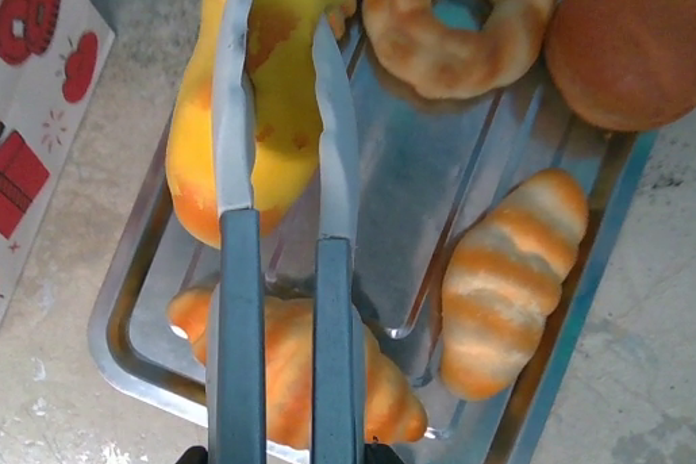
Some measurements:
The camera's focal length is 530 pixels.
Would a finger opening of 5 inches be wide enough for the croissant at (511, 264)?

yep

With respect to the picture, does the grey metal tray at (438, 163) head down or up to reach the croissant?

down

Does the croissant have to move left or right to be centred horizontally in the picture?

left

